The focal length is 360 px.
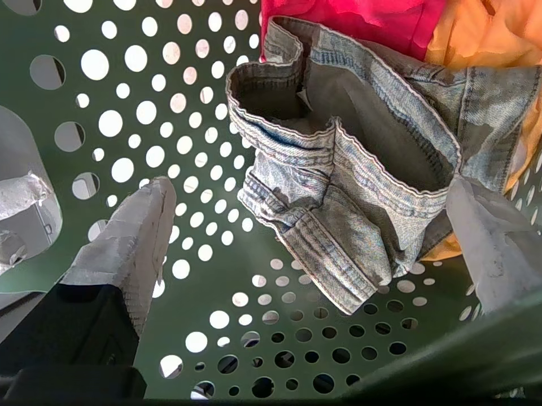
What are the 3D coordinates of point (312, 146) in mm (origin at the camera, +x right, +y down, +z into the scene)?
(25, -33, 213)

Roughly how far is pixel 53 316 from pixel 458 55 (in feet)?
0.861

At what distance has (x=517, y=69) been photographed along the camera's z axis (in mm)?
207

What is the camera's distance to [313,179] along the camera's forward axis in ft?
0.775

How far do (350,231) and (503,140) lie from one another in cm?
11.2

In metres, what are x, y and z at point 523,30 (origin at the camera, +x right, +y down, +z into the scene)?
(0.157, -0.108, 0.220)

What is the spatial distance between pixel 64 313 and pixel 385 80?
0.213m

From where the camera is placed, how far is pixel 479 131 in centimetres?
21.6

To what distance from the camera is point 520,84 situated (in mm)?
204

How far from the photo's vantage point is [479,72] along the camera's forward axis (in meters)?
0.206

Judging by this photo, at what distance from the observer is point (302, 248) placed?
234 millimetres

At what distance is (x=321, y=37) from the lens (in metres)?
0.250

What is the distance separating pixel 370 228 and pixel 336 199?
2.9cm

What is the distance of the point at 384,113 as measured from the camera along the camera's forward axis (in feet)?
0.758

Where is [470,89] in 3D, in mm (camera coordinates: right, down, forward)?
(116, -66, 206)

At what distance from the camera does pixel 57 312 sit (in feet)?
0.234
